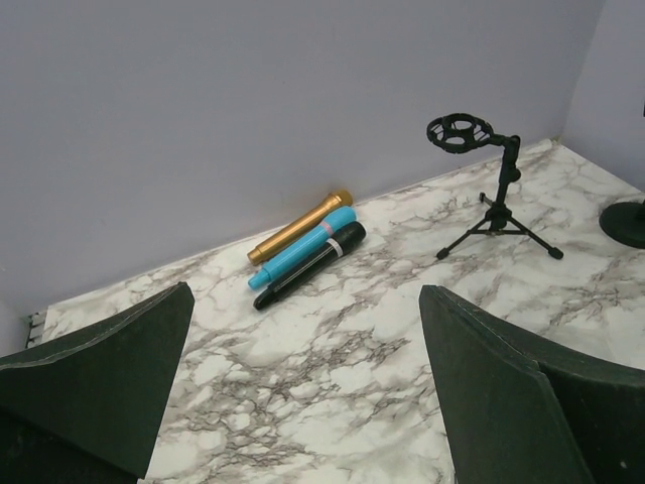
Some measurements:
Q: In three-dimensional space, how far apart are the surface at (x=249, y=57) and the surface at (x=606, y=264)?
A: 64.4cm.
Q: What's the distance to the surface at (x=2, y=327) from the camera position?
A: 65.0cm.
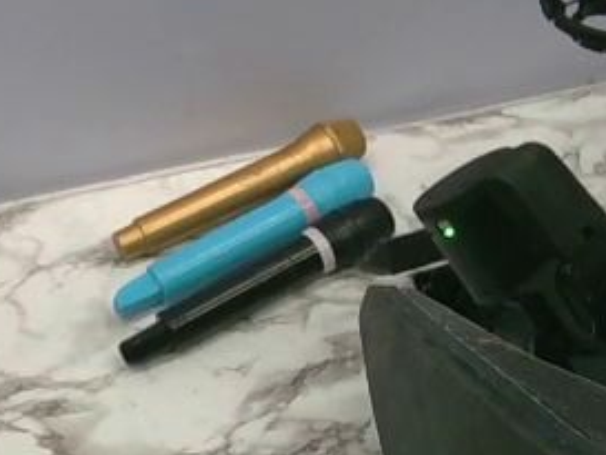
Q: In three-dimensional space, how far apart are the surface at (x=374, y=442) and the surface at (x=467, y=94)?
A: 38.4cm.
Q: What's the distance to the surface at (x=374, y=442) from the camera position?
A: 59.3cm.
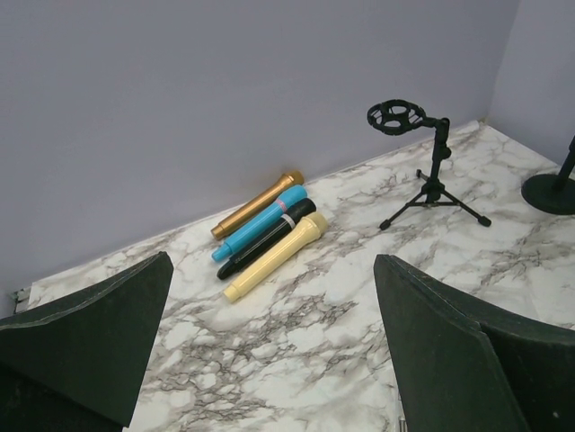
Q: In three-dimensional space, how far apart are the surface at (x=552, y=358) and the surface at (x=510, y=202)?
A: 75.3cm.
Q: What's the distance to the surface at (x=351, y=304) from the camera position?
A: 57.3cm.
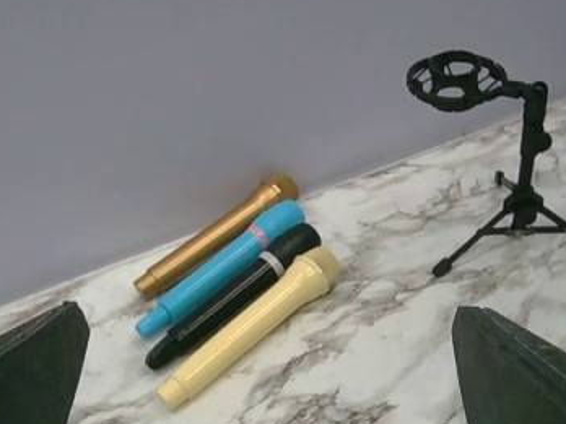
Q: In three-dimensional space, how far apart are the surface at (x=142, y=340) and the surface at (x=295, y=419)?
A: 19.7cm.
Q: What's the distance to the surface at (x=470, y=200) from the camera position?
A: 78.7cm.
